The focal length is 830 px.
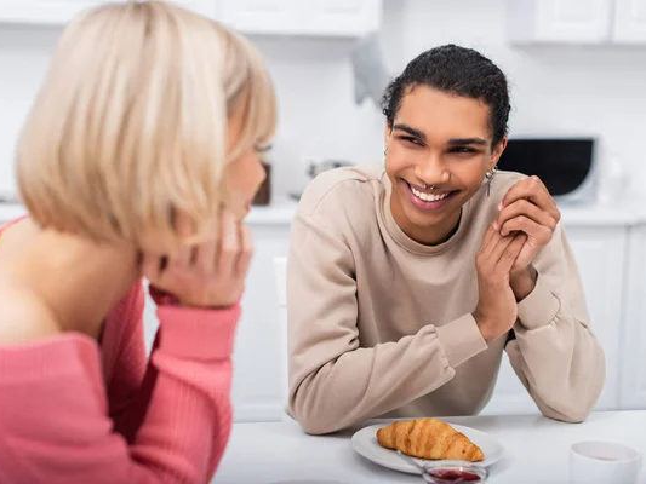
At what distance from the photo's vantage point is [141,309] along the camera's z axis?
1151 millimetres

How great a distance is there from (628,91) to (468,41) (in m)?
0.78

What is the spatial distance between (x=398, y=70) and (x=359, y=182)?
1.94m

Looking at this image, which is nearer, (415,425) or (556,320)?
(415,425)

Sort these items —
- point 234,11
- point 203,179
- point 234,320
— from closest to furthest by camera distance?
point 203,179 → point 234,320 → point 234,11

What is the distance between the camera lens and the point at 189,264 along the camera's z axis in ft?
3.03

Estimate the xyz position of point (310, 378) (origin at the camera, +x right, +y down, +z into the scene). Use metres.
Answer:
(-0.02, 0.22, 1.33)

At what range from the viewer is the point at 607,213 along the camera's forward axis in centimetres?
305

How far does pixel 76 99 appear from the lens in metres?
0.77

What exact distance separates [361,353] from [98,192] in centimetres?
64

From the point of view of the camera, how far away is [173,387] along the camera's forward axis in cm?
90

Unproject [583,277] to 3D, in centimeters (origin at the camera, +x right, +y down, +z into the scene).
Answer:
(97, 13, 308)

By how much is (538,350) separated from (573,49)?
8.05 feet

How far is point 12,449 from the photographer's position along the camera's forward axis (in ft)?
2.50

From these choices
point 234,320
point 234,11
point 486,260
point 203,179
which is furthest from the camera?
point 234,11

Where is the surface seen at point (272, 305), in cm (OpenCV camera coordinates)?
(-18, 23, 292)

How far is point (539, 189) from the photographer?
1.40m

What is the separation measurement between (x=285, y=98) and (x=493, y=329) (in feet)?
7.16

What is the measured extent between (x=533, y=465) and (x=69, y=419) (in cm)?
63

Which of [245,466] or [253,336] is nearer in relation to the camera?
[245,466]

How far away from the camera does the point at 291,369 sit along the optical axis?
4.52ft

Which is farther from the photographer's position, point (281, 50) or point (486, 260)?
point (281, 50)

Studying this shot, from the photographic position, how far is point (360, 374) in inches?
51.0
